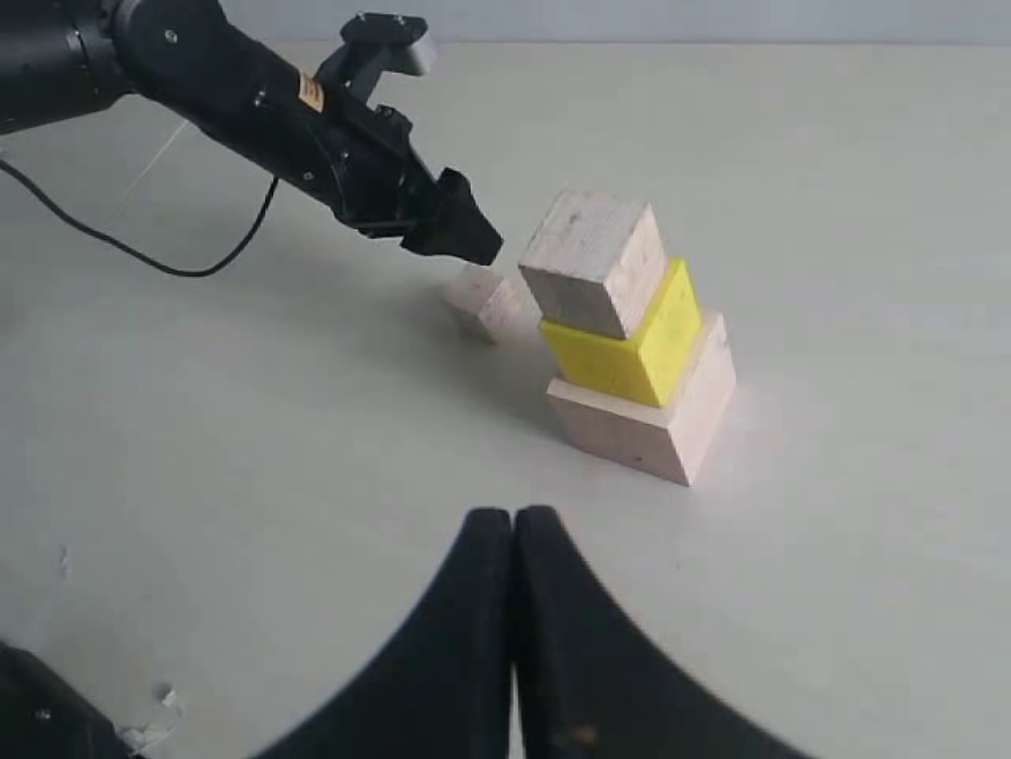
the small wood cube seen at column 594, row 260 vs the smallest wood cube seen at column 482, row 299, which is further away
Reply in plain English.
That's the smallest wood cube.

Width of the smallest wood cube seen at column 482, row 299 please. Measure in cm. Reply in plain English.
Best guess: 5.2 centimeters.

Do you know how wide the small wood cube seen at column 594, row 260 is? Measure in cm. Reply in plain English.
Around 7.1 centimeters, I'd say.

